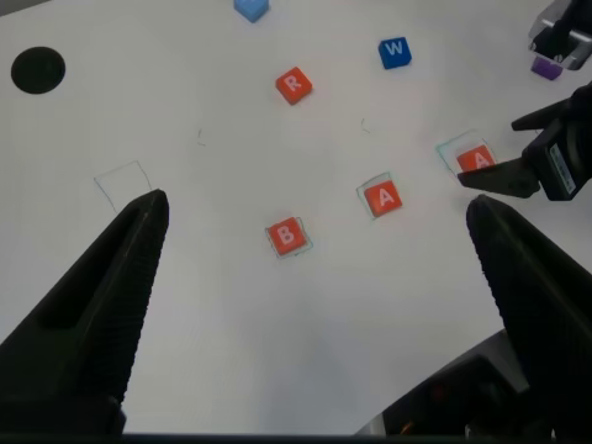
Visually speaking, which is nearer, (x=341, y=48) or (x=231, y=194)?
(x=231, y=194)

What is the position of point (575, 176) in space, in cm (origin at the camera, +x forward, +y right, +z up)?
(30.0, 20.8, 3.4)

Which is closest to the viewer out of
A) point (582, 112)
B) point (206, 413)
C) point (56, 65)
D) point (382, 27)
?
point (582, 112)

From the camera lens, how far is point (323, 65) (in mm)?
467

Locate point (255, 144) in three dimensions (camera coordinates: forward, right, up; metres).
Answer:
(0.441, -0.045, 0.085)

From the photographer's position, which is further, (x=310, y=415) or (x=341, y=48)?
(x=341, y=48)

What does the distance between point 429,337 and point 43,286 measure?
15.70 inches

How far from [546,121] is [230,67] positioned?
0.333 metres

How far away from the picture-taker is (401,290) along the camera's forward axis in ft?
1.396

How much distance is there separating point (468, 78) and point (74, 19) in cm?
46.9

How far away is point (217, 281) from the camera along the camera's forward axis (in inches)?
16.10

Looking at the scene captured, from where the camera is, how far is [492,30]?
1.635ft

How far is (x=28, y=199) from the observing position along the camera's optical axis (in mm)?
407

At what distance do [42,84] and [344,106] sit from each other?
340 mm

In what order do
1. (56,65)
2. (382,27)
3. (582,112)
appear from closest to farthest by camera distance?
(582,112) < (56,65) < (382,27)

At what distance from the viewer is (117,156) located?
424mm

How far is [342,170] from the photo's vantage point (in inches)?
17.51

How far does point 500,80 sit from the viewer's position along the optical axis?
0.486 m

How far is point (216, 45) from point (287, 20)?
0.091 meters

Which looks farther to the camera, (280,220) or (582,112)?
(280,220)

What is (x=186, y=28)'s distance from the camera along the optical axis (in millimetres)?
460

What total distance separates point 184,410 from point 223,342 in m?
0.073

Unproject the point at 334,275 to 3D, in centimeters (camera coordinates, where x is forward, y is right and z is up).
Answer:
(42.2, 4.1, -5.6)
